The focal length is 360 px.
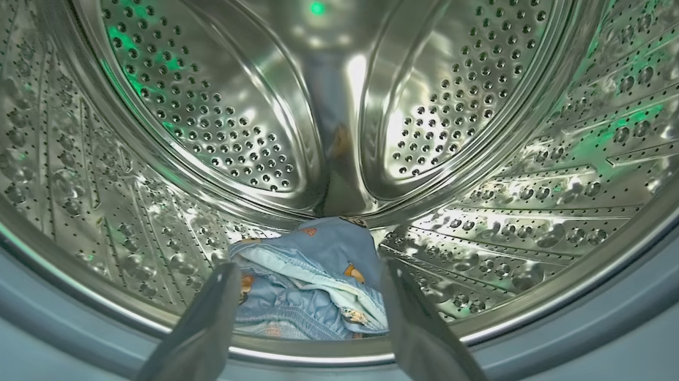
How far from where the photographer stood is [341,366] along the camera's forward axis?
190mm

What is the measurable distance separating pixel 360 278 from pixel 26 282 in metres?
0.232

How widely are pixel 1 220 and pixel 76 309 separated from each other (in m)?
0.046

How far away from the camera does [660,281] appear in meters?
0.142

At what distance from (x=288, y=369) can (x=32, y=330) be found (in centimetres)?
11.6

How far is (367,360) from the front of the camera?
19.0 cm

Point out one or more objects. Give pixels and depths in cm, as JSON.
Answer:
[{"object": "light blue bear-print garment", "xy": [310, 296], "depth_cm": 28.9}]

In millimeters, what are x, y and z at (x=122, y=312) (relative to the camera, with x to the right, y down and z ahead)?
(-99, 56, 157)

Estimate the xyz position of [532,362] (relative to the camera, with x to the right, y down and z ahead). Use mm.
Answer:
(87, 78, 163)

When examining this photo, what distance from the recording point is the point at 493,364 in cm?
17.2

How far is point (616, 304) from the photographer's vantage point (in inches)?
5.99

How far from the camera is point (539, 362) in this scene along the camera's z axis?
0.161 meters

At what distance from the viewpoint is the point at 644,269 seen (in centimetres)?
14.8

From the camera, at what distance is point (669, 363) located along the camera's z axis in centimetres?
12.7

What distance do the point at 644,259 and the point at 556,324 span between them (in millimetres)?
45
